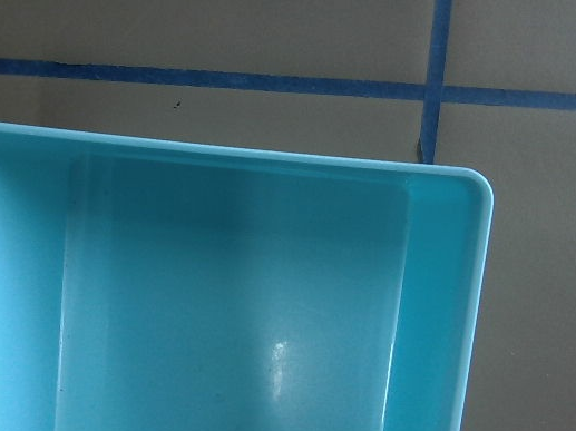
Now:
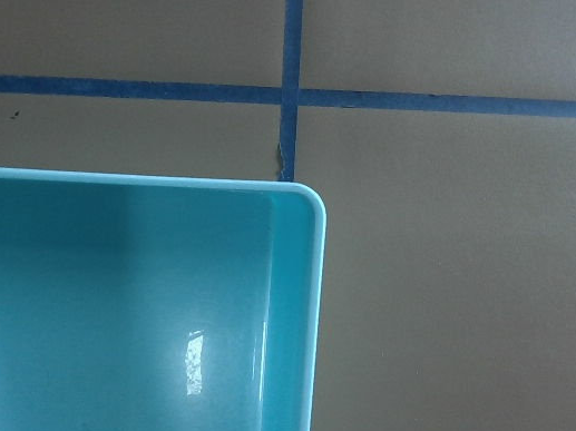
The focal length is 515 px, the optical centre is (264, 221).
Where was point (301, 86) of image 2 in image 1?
[445, 83]
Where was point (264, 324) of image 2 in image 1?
[394, 314]
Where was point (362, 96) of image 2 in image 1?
[506, 94]
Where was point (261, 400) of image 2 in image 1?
[386, 388]
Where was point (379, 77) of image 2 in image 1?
[524, 76]
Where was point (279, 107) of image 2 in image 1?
[421, 103]
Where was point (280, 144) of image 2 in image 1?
[420, 139]
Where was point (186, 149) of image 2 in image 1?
[329, 141]
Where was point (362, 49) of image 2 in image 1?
[509, 48]
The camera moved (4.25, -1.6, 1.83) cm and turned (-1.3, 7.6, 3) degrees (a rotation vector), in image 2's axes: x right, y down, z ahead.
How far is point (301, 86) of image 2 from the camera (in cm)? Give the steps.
In image 1: (445, 83)
Lens distortion: small
With the camera's turn undone = (445, 83) rotated by (1.3, -7.6, -3) degrees = (365, 68)
Shift in x = 365 - 301 = 64 px
Pixels from centre = 365 - 264 = 101 px
Depth = (focal length · move right - pixels from centre · move ahead) / shift = (515 · 4.25 - 101 · 1.83) / 64 = (2188.75 - 184.83) / 64 = 2003.92 / 64 = 31.3 cm
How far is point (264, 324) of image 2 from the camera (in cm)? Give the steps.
In image 1: (394, 314)
Lens distortion: small
With the camera's turn undone = (394, 314) rotated by (1.3, -7.6, -3) degrees = (327, 295)
Shift in x = 327 - 264 = 63 px
Pixels from centre = 327 - 264 = 63 px
Depth = (focal length · move right - pixels from centre · move ahead) / shift = (515 · 4.25 - 63 · 1.83) / 63 = (2188.75 - 115.29) / 63 = 2073.46 / 63 = 32.9 cm
